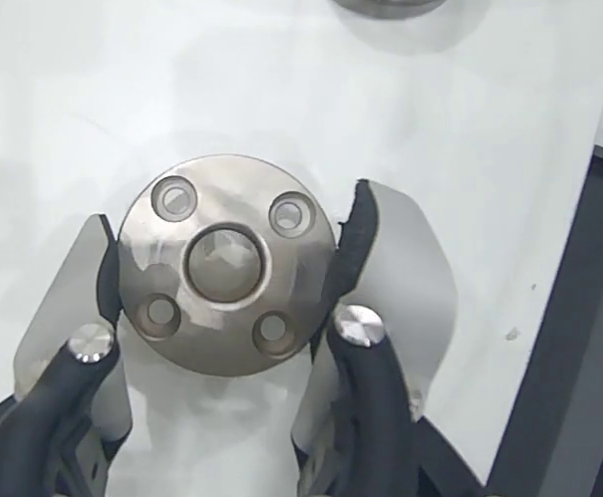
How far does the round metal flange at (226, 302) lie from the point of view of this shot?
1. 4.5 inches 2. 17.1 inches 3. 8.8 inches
1.
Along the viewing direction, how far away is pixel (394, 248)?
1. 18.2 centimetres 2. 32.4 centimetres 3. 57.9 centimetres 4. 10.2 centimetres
4.
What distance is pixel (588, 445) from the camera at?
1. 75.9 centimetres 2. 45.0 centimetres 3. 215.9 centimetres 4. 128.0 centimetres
1.
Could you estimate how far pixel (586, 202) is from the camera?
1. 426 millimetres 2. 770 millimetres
2.
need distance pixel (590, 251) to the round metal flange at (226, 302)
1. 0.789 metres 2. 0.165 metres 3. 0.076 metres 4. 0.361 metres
1.
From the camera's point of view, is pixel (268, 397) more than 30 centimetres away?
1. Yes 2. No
2.
